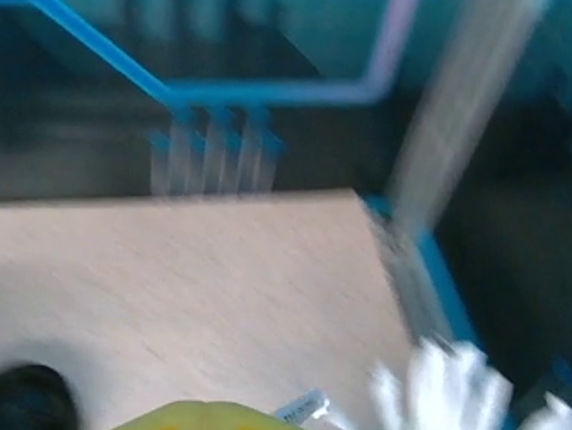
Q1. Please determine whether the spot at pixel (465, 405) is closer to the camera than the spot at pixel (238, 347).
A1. Yes

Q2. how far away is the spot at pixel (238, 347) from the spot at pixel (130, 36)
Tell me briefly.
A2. Roughly 0.296 m in a straight line.

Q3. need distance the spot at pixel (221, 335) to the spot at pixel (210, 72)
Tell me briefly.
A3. Just about 0.243 m.

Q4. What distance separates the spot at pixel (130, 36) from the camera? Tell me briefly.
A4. It's about 0.560 m away.

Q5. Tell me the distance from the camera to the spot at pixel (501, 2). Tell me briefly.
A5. It's about 0.573 m away.

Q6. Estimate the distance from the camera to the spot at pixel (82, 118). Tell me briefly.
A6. 0.617 m.

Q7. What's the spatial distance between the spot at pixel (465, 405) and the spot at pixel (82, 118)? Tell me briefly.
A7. Just about 0.416 m.

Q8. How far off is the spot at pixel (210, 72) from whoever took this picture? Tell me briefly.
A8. It's 0.605 m away.

